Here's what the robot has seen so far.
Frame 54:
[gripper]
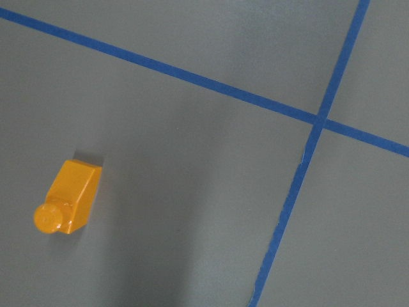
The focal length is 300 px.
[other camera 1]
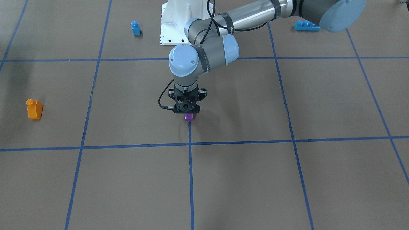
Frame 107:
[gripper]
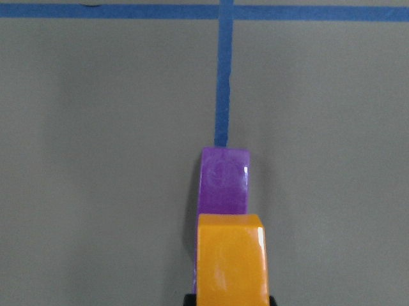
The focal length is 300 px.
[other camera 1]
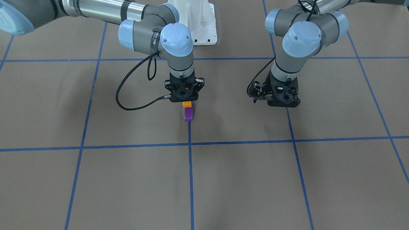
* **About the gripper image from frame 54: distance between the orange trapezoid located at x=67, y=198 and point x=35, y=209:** 7cm
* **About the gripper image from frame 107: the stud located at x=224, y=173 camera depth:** 19cm
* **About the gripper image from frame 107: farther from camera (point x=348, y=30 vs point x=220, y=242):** Point x=348, y=30
